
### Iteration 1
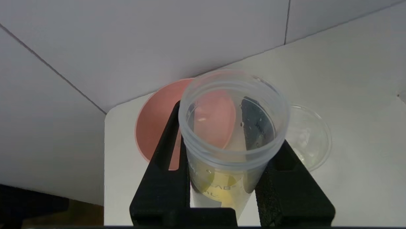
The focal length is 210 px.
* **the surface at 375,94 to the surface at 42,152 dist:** 68.8 cm
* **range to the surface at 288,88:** 37.8 cm
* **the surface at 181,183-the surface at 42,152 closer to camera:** the surface at 181,183

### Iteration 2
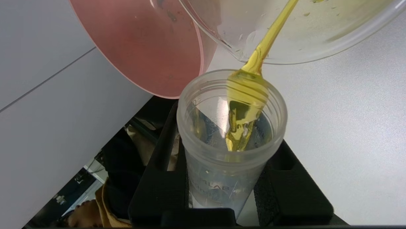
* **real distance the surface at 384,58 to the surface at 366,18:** 3.5 cm
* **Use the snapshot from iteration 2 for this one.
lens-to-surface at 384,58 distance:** 16.2 cm
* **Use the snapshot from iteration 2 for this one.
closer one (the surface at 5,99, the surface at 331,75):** the surface at 331,75

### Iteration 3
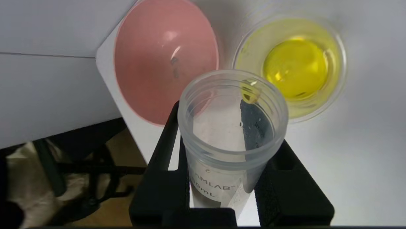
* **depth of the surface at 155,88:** 31.1 cm
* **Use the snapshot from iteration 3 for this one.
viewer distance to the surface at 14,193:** 65.4 cm
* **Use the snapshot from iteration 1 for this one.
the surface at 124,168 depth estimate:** 37.9 cm
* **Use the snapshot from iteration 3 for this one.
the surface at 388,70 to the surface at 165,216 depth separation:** 15.4 cm
